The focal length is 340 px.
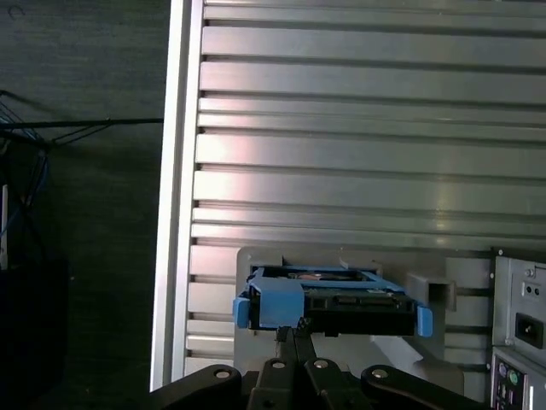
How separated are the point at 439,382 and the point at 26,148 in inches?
56.20

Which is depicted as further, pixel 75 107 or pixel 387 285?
pixel 75 107

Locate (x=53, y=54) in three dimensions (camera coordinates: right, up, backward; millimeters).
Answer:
(-815, 579, -1246)

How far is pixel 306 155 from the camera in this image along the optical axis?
361mm

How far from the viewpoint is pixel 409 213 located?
14.06 inches

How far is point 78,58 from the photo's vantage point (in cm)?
124.2

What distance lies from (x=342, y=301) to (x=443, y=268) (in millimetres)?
201

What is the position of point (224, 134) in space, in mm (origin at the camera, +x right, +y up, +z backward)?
(-51, 81, -366)

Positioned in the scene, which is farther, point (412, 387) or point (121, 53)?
point (121, 53)

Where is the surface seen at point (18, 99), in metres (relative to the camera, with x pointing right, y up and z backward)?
(-0.947, 0.411, -1.248)

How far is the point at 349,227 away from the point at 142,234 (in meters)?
0.997

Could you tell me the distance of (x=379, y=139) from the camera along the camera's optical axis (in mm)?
359

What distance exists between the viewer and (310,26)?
36.3 cm

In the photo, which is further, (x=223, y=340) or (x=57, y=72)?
(x=57, y=72)

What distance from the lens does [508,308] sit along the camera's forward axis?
336 millimetres

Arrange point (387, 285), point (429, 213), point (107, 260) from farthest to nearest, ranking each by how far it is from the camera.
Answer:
1. point (107, 260)
2. point (429, 213)
3. point (387, 285)

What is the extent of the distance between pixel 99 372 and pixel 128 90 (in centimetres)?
101.6

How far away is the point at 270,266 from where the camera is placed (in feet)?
1.029

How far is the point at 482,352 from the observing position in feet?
1.152

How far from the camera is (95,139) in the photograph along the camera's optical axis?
47.94 inches

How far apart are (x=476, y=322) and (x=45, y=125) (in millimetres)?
1123

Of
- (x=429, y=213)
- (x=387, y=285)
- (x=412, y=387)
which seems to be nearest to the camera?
(x=412, y=387)

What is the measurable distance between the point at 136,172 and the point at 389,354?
111.5 centimetres
